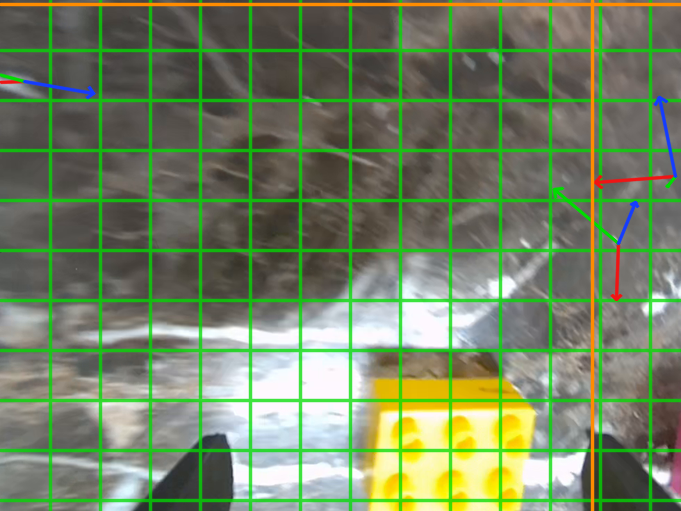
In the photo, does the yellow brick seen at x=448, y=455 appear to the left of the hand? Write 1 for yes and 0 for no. 0
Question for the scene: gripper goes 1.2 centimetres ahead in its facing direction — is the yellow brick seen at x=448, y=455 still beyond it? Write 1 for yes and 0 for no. 1
